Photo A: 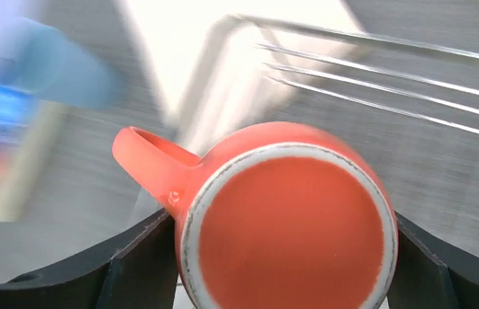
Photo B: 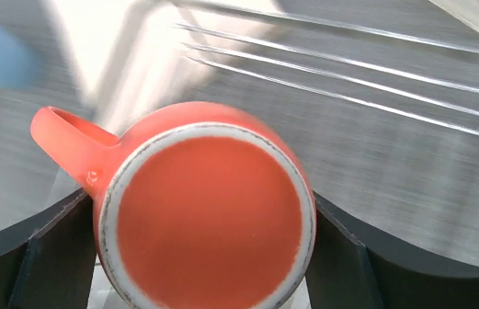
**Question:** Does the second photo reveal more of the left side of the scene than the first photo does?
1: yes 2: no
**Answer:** 2

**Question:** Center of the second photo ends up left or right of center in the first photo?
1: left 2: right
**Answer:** 2

